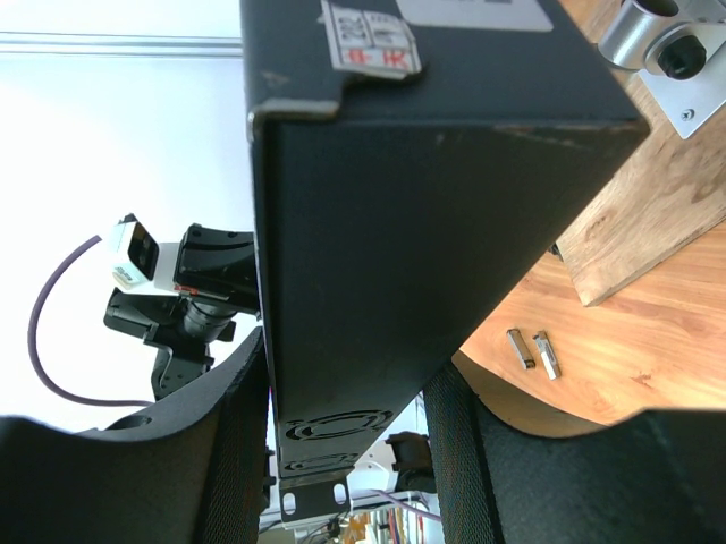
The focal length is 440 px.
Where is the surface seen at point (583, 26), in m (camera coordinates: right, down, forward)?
(0.212, -0.229, 0.408)

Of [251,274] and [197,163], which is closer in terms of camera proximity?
[251,274]

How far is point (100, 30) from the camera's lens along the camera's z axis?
2.673ft

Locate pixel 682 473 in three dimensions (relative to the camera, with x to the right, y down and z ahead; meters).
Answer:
(0.024, 0.015, 0.033)

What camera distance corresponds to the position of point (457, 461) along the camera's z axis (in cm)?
8.8

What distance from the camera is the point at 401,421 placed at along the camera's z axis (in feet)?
3.44

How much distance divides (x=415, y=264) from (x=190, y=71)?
0.97 metres

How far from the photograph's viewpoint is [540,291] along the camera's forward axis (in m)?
0.52

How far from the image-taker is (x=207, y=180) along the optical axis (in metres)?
0.91

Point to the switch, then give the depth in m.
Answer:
[374, 204], 0.052 m

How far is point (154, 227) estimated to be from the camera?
89.2cm

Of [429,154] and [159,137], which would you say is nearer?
[429,154]

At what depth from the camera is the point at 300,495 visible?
0.896 ft

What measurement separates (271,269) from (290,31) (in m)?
0.03

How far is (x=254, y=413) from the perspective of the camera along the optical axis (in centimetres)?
9.7

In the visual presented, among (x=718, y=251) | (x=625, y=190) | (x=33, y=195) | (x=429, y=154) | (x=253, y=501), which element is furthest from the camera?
(x=33, y=195)

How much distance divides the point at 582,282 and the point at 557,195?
0.42 meters

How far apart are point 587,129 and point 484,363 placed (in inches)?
26.84
